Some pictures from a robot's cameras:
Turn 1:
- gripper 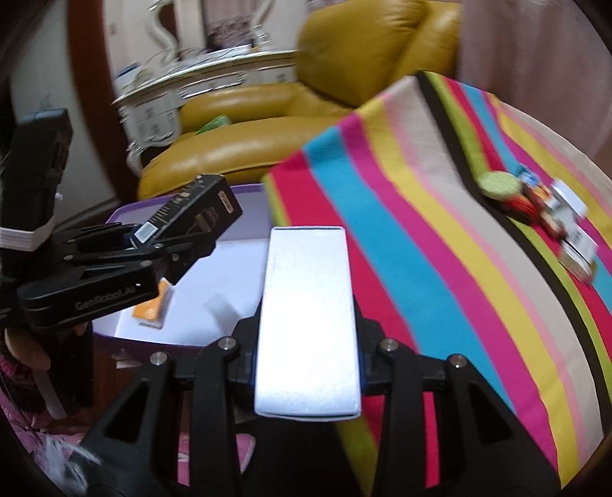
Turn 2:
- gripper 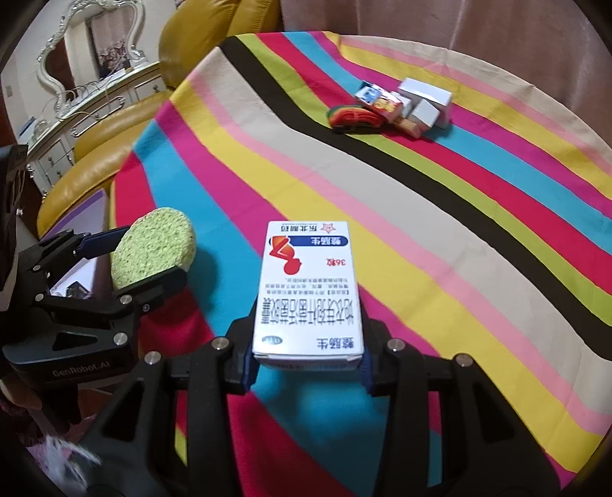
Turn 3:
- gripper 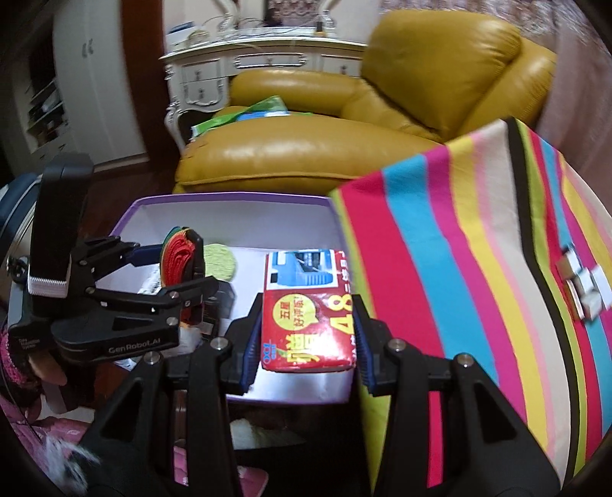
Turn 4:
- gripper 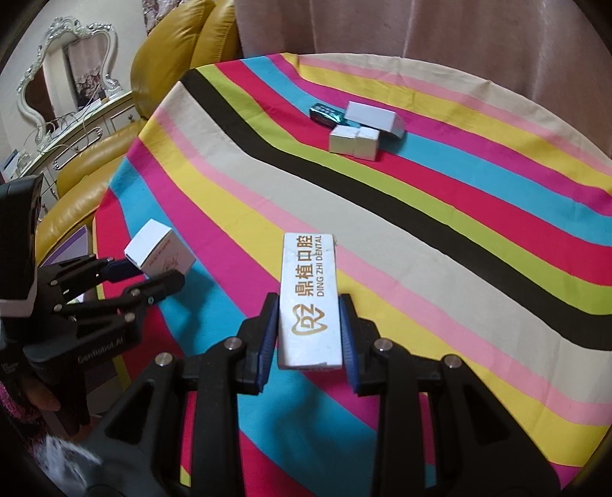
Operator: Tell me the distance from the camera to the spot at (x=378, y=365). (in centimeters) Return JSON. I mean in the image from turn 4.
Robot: {"result_cm": 7.2}
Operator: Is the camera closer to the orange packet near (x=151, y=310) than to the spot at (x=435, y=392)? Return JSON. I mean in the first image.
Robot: {"result": false}
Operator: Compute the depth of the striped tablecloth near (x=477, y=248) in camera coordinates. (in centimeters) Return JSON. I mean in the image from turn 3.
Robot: {"result_cm": 26.3}
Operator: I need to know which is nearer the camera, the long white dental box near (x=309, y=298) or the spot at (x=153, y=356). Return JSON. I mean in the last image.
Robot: {"result": "long white dental box near (x=309, y=298)"}
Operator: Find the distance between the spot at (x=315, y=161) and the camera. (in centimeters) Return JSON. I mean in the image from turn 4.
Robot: {"result_cm": 34.1}
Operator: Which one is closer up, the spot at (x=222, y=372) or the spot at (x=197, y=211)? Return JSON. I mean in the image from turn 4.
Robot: {"result": "spot at (x=222, y=372)"}
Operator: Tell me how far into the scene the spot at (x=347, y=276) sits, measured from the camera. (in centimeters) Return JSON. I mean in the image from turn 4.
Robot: {"result_cm": 20.2}
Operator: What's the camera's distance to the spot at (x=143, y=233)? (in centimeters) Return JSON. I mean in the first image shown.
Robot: {"result_cm": 14.2}
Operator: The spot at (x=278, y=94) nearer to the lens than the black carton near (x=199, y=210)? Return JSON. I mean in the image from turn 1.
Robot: {"result": false}
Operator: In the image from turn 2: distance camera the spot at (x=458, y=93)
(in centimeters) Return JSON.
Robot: {"result_cm": 29.5}
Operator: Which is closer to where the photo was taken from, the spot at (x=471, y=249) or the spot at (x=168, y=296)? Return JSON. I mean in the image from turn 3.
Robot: {"result": "spot at (x=168, y=296)"}
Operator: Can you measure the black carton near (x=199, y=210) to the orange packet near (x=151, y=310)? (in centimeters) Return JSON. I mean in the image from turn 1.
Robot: {"result_cm": 22.8}
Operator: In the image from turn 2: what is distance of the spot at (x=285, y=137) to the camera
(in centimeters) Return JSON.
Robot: {"result_cm": 31.4}
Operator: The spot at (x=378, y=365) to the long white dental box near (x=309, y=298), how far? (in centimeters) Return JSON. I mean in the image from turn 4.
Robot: {"result_cm": 5.3}
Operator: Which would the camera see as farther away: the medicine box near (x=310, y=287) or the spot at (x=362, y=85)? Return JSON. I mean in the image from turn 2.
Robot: {"result": "spot at (x=362, y=85)"}
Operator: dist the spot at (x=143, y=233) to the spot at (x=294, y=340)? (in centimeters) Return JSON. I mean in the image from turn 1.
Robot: {"result_cm": 13.8}
